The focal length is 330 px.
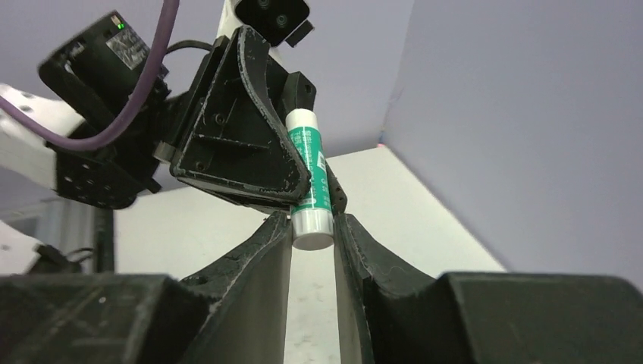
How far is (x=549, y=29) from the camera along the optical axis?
501 millimetres

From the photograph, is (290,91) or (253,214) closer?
(290,91)

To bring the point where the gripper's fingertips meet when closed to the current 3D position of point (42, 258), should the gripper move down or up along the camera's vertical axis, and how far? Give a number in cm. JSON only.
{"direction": "down", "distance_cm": 8.2}

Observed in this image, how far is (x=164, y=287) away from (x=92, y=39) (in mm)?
244

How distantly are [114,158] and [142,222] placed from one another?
46.5 centimetres

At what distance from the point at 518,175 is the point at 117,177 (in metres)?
0.634

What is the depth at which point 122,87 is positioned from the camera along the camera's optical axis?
0.227 m

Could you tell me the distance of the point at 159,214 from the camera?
2.256 feet

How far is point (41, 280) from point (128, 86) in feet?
0.769

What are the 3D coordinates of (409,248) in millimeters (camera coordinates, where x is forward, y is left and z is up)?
(685, -189, -139)

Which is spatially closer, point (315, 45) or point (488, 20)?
point (488, 20)

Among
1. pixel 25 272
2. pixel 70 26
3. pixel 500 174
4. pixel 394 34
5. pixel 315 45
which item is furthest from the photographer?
pixel 394 34

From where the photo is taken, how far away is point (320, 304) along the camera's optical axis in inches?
22.50

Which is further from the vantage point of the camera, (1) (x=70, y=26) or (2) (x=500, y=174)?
(2) (x=500, y=174)

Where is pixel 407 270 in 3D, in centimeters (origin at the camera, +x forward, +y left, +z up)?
(8.2, -2.2, -2.2)

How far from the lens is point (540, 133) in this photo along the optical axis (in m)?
0.551

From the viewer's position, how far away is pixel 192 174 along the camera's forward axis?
0.173 meters

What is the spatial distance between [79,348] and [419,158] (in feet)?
2.846

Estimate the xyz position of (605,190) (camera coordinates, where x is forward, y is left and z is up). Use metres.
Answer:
(0.483, -0.426, -0.014)

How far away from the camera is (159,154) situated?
180 mm

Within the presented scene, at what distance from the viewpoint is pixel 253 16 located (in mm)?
225

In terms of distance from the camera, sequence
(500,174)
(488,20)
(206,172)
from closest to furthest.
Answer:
(206,172)
(488,20)
(500,174)

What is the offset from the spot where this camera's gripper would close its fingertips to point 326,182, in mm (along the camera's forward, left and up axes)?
(7, -6, 18)

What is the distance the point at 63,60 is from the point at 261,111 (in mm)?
151

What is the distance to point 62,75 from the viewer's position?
21.7 centimetres

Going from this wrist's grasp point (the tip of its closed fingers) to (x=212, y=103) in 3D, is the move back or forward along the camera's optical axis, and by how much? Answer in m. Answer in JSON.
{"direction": "forward", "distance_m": 0.037}

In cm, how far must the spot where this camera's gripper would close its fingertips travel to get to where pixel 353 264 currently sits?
6.3
